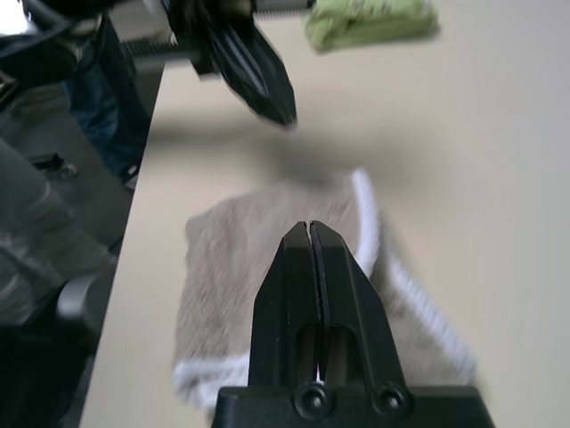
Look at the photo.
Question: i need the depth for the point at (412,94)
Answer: around 0.354 m

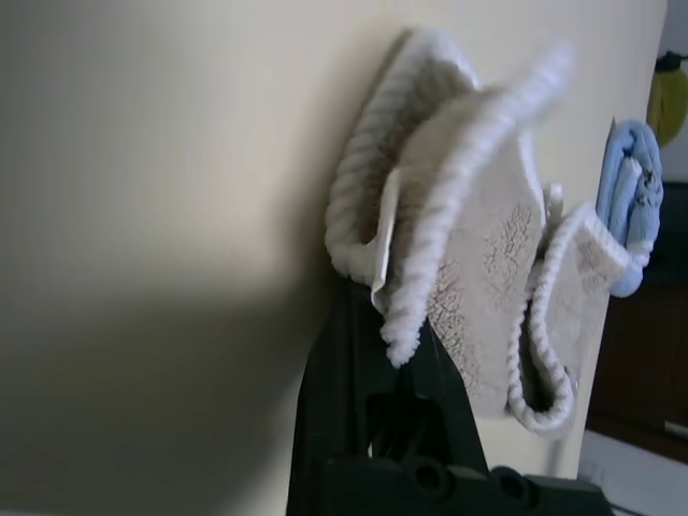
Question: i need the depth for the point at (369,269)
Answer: around 0.106 m

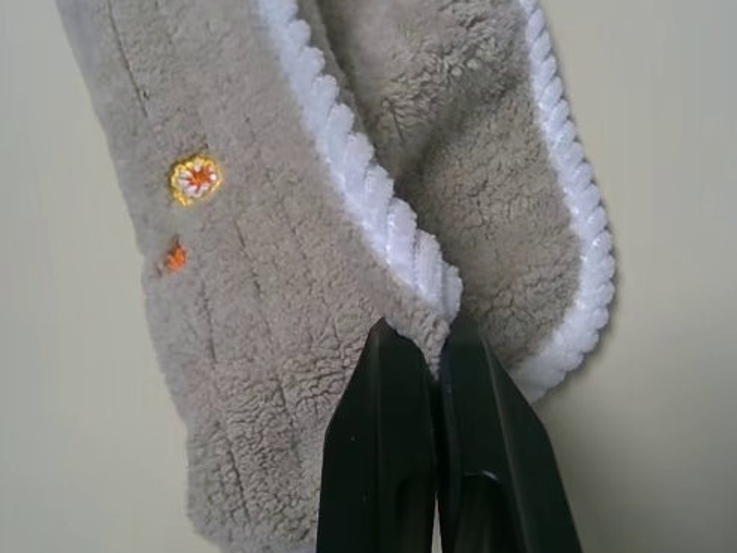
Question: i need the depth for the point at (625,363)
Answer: around 0.173 m

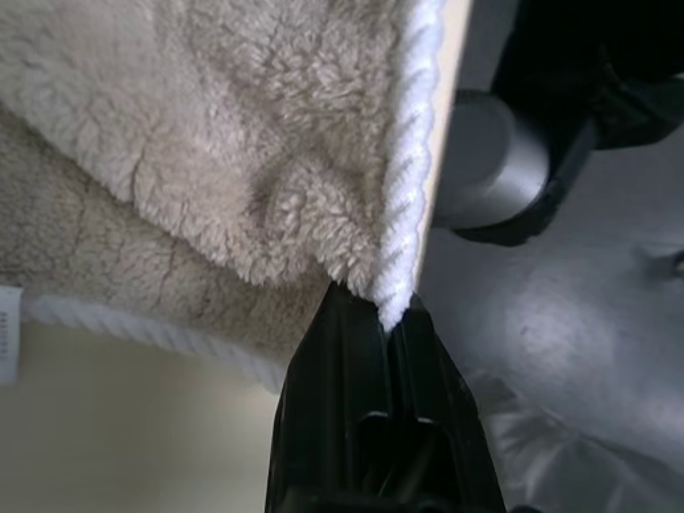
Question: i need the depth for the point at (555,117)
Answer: around 0.378 m

